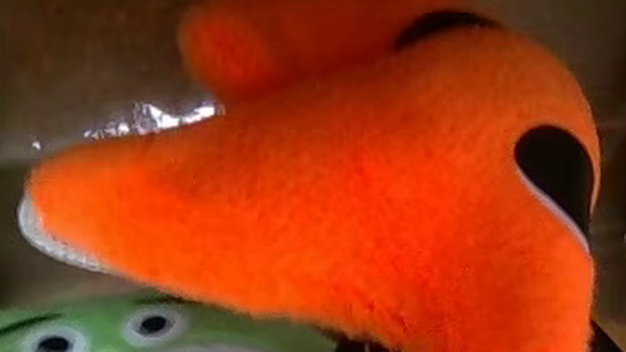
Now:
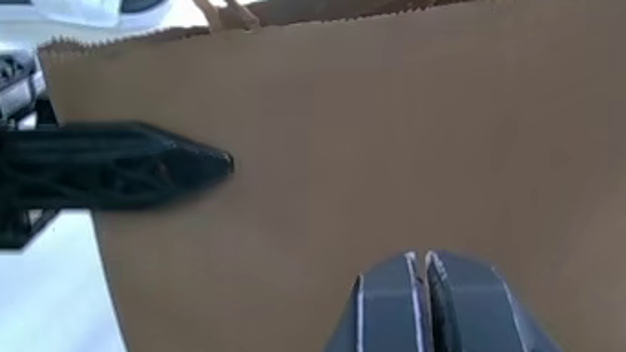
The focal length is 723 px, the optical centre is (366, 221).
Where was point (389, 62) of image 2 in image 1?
out of view
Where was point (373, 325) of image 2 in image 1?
on the gripper
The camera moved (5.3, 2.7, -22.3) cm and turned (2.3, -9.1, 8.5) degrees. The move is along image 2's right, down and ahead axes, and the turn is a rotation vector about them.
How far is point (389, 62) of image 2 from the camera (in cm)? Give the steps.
Same point in image 1: out of view, so can't triangulate
Estimated depth: about 20.5 cm
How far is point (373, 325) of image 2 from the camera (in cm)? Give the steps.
Same point in image 1: it moves with the camera, so can't triangulate
Estimated depth: about 7.6 cm
